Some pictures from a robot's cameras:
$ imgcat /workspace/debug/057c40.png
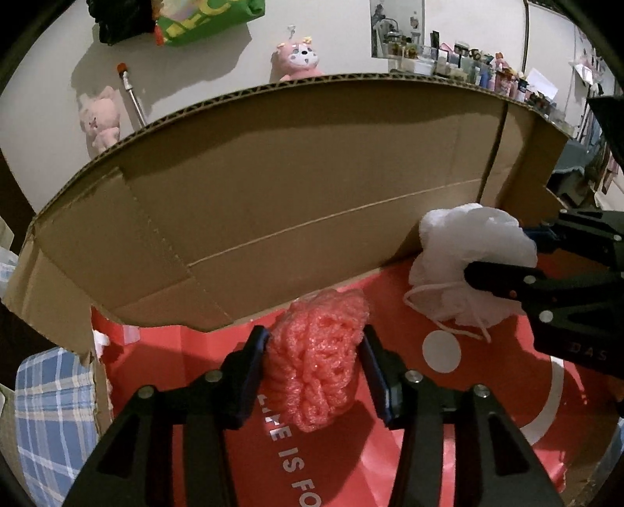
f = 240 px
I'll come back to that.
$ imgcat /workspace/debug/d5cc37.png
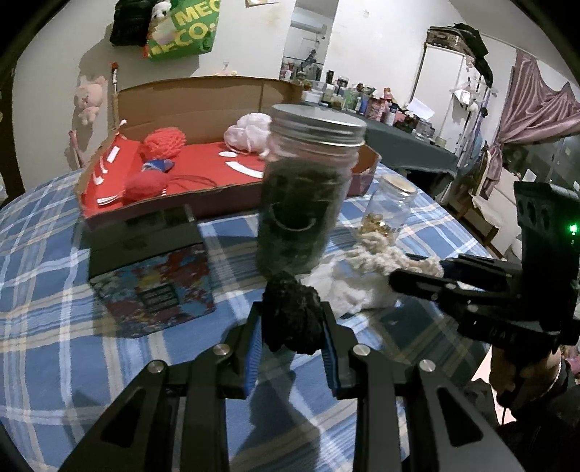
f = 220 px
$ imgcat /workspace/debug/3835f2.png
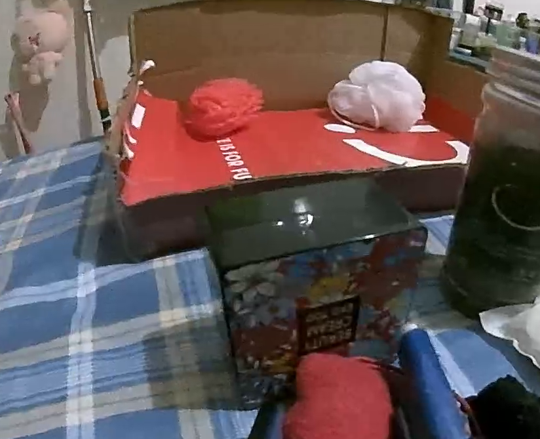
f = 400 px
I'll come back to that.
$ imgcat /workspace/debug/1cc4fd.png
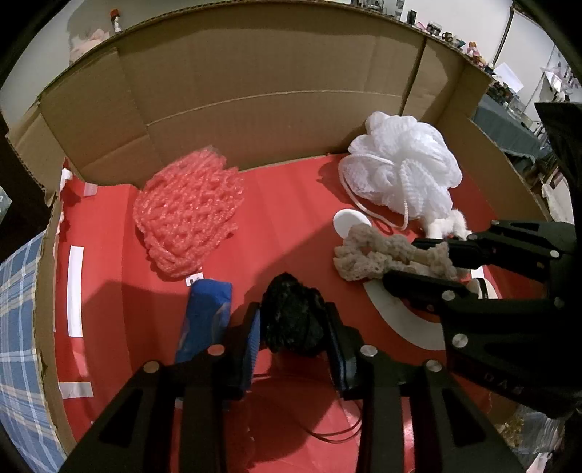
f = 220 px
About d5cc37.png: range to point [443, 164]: 124.4 cm
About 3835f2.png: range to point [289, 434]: 10.0 cm
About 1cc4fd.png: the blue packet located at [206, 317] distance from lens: 10.8 cm
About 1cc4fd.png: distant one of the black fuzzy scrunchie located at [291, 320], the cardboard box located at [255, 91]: the cardboard box
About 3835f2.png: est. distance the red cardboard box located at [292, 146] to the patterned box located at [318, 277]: 25.3 cm
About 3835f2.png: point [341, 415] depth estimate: 10.2 cm
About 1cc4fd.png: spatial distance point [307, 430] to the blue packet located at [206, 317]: 8.8 cm
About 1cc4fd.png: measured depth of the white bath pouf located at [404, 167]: 13.3 cm
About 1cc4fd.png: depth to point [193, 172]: 11.6 cm
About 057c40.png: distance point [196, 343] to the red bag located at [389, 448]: 14.2 cm
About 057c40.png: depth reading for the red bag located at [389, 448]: 10.9 cm
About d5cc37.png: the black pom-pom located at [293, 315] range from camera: 9.8 cm
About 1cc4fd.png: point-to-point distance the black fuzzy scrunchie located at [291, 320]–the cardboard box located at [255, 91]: 14.0 cm
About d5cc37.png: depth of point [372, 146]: 85.7 cm
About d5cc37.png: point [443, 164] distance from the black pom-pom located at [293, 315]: 173.0 cm
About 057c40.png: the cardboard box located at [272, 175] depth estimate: 9.2 cm
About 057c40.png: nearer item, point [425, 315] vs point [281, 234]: point [281, 234]
